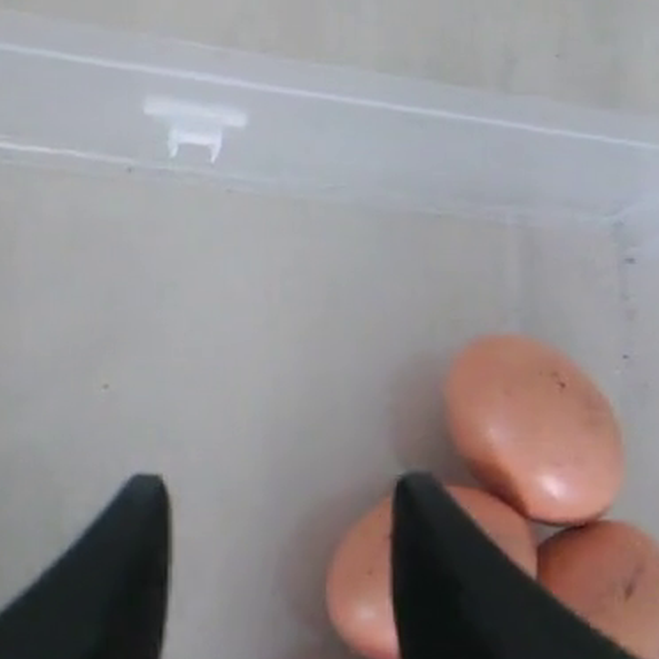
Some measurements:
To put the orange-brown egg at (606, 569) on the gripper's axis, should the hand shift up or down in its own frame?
down
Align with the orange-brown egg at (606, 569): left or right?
right
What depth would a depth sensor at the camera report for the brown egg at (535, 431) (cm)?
23.9 cm
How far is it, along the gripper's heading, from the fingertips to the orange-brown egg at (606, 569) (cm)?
9.4 cm
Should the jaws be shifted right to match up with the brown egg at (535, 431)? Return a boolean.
true
